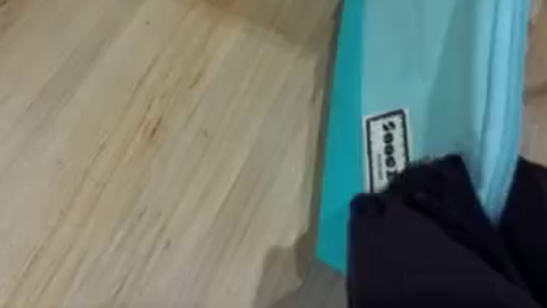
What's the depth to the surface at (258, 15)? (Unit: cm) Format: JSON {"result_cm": 28.7}
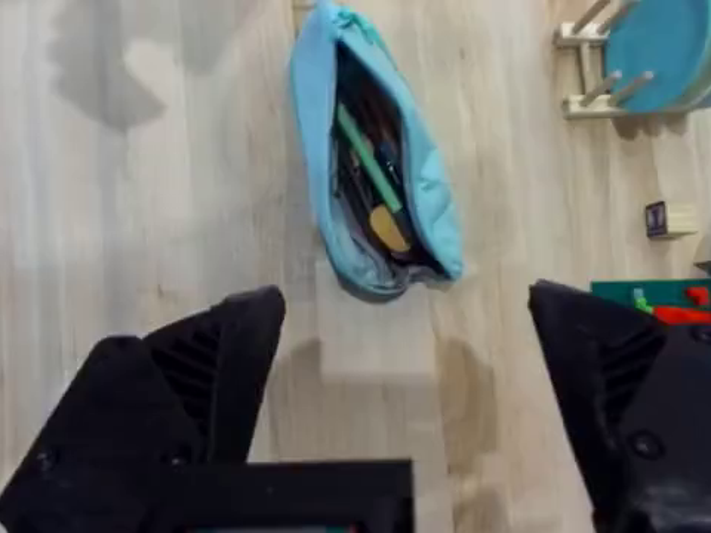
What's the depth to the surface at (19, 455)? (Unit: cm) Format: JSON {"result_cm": 41.8}
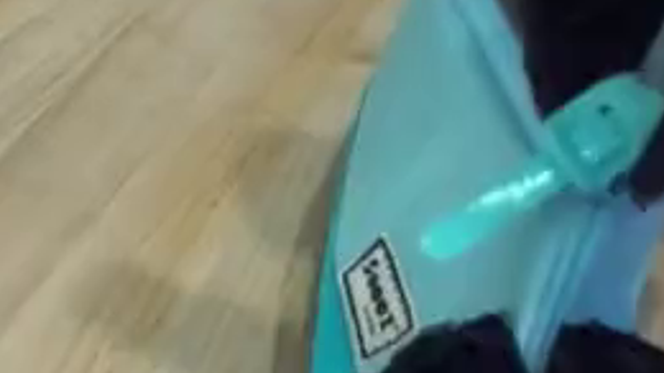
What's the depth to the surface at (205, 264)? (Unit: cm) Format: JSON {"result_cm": 31.1}
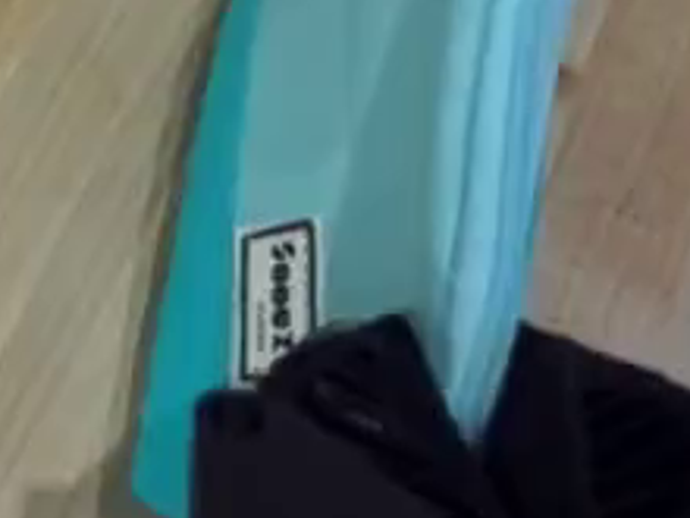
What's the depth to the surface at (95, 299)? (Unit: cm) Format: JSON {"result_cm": 25.8}
